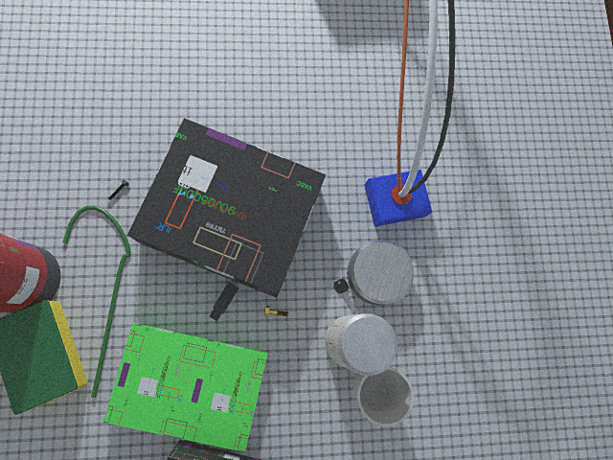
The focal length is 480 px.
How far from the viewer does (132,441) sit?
1.926ft

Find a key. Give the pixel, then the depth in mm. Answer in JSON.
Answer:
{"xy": [343, 290], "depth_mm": 643}

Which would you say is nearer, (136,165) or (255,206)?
(255,206)

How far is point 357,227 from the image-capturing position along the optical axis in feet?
2.184

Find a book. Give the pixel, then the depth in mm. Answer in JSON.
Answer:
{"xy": [187, 387], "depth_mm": 581}

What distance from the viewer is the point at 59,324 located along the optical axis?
0.581 m

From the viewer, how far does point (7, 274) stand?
19.28 inches

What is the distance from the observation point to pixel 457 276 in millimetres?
664

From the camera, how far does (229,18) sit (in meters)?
0.712

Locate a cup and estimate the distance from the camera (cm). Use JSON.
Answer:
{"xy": [384, 397], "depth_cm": 62.0}

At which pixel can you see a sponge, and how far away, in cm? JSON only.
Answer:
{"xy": [38, 356], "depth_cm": 56.0}

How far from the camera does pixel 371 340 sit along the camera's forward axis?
516mm

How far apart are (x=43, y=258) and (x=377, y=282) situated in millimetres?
417

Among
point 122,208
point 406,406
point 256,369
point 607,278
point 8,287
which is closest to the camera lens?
point 8,287

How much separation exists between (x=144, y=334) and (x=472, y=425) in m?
0.441

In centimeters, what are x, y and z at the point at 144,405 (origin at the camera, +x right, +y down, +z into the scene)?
(-19.6, 21.2, 57.3)

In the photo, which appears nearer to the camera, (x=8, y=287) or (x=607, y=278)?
(x=8, y=287)

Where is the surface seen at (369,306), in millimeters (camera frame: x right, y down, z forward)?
(85, 103, 645)

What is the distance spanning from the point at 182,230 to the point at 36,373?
0.235 meters

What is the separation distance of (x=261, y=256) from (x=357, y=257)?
0.418ft

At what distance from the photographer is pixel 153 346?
587 millimetres
